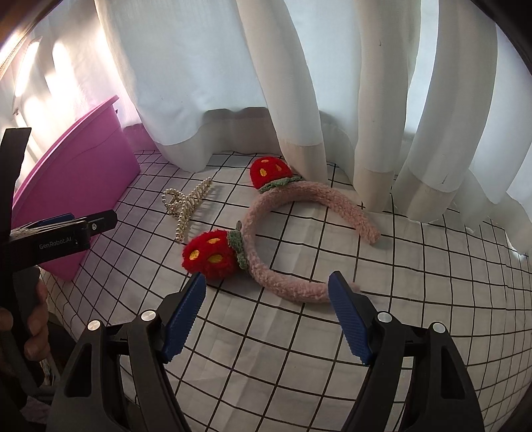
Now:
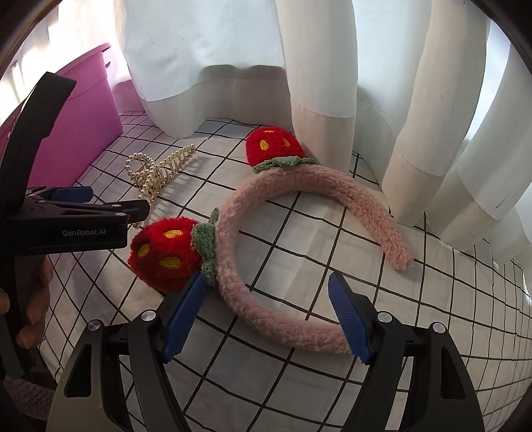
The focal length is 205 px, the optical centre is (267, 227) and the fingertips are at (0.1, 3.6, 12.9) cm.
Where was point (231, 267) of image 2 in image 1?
[255, 254]
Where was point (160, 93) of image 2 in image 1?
[175, 139]
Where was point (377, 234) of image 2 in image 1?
[351, 221]
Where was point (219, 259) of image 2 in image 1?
[247, 251]
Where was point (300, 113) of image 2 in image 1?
[283, 144]
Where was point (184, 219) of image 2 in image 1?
[218, 231]
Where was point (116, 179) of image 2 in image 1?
[149, 211]
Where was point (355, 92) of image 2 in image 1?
[319, 125]
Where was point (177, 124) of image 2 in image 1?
[191, 161]
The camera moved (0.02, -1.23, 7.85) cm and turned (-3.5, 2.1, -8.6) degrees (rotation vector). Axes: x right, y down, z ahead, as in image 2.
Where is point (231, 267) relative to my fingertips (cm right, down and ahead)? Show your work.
In image 1: (255, 254)
Lens distortion: small
Corrected for the turn = (255, 254) rotated by (3.5, -2.1, 8.6) degrees = (245, 239)
Parallax in y = 239 − 267 = -28 px
Pixels from centre = 239 − 227 = 12 px
Depth = (focal length × move down − pixels from centre × move ahead) ÷ parallax = (205 × (-1.23) − 12 × 7.85) ÷ (-28) = (-252.15 − 94.2) ÷ (-28) = -346.35 ÷ (-28) = 12.4 cm
Right of the camera = (x − centre x) × depth ÷ focal length = (231 − 267) × 12.4 ÷ 205 = -2.2 cm
Down from the camera = (y − centre y) × depth ÷ focal length = (267 − 227) × 12.4 ÷ 205 = 2.4 cm
From the fingertips = (right, down, depth) − fingertips = (-2.2, 2.4, 12.4) − (0.1, 3.6, 12.9) = (-2.3, -1.2, -0.5) cm
Would the fingertips close on that exact spot? maybe
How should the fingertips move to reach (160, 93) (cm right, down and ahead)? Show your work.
In image 1: (175, 139)
Lens distortion: too large to triangulate
Estimated depth ≈ 19.3 cm
Right of the camera ≈ -13.6 cm
Down from the camera ≈ -16.9 cm
From the fingertips = (right, down, depth) − fingertips = (-13.6, -16.9, 19.3) − (0.1, 3.6, 12.9) = (-13.7, -20.5, 6.4) cm
Would the fingertips close on that exact spot? no
